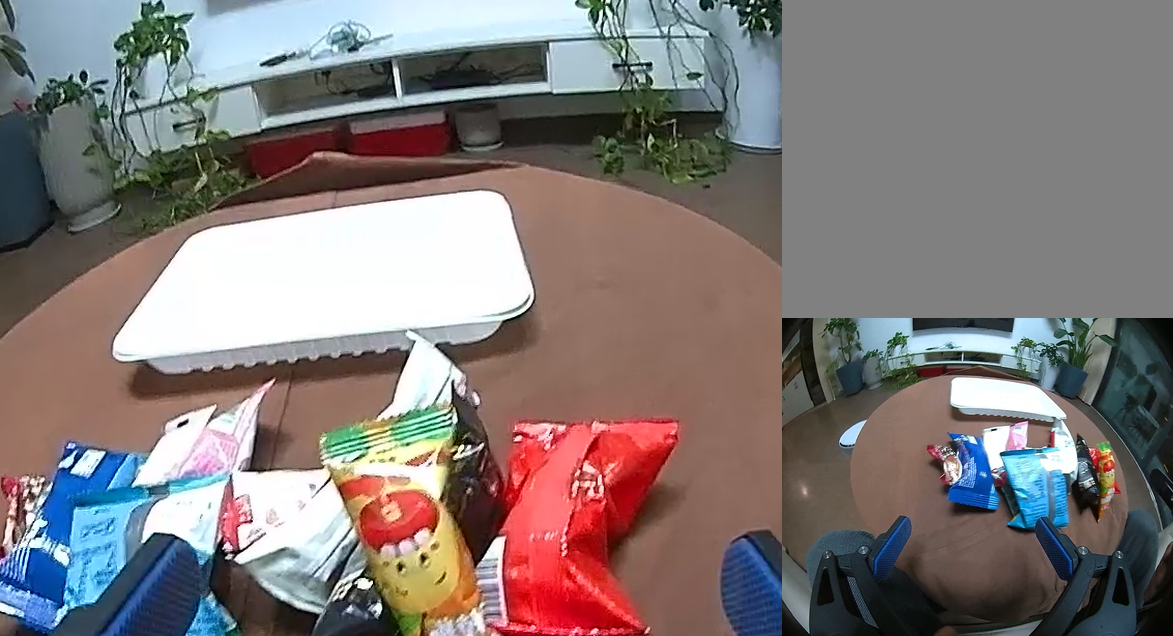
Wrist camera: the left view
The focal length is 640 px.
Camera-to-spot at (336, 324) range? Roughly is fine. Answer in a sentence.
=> The spot at (336, 324) has a depth from the camera of 41 centimetres.
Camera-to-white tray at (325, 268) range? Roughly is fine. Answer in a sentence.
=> The white tray at (325, 268) has a depth from the camera of 48 centimetres.
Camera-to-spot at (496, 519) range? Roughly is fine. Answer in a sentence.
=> The spot at (496, 519) has a depth from the camera of 23 centimetres.
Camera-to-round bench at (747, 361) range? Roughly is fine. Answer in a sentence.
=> The round bench at (747, 361) has a depth from the camera of 33 centimetres.
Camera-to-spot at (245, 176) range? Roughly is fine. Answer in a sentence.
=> The spot at (245, 176) has a depth from the camera of 223 centimetres.
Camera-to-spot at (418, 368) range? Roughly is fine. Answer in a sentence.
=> The spot at (418, 368) has a depth from the camera of 29 centimetres.
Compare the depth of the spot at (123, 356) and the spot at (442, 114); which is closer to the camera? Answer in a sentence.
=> Comparing the spot at (123, 356) and the spot at (442, 114), the smaller distance from the camera belongs to the spot at (123, 356).
